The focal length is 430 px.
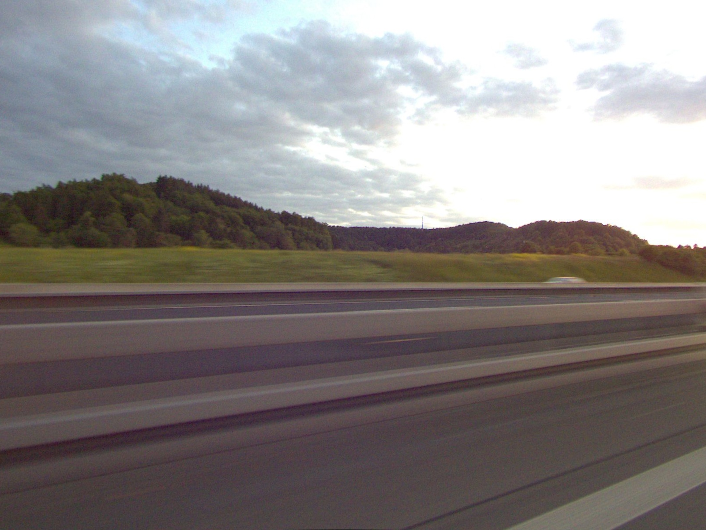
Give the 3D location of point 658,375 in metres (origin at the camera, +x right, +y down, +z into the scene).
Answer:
(4.51, 1.57, 6.47)

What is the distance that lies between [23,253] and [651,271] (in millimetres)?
91157

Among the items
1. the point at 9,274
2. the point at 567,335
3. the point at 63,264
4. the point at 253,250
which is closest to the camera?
the point at 567,335

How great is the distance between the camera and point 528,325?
416 cm

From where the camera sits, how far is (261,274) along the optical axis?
40210 millimetres

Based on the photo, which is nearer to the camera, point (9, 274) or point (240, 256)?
point (9, 274)

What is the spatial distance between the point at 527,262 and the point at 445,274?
1872 cm

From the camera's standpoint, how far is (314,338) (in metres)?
3.00

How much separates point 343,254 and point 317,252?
3525 millimetres

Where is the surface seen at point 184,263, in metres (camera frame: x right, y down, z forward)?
(-14.91, -0.13, 38.30)

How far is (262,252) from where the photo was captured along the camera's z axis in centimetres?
4956

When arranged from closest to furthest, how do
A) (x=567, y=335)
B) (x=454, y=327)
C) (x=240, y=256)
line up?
(x=454, y=327), (x=567, y=335), (x=240, y=256)

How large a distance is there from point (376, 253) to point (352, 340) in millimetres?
53363

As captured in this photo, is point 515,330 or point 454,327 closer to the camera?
point 454,327

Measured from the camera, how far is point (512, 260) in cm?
6120

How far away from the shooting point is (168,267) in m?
37.2

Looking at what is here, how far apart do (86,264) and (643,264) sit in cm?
8651

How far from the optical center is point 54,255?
1355 inches

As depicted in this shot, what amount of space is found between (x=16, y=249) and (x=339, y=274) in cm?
2915

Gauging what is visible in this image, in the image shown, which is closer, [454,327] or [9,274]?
[454,327]

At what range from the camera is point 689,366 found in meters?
6.55

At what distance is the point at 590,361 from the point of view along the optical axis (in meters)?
4.42

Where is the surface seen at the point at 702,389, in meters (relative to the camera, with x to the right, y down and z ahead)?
(4.57, 1.57, 5.74)
